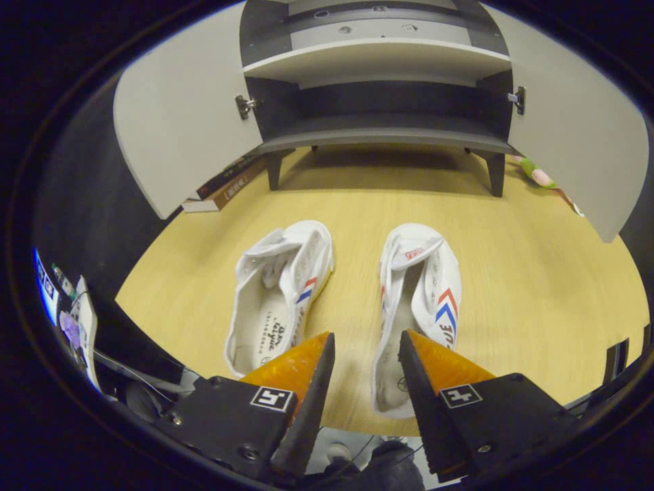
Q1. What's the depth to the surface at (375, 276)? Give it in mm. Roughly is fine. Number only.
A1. 253

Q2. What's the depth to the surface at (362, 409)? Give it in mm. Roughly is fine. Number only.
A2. 147

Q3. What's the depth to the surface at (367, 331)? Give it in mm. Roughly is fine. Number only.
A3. 207

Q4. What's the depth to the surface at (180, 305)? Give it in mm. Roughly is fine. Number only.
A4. 293

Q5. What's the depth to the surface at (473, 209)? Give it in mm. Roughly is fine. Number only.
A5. 295

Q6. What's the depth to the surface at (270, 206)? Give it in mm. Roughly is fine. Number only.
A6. 426

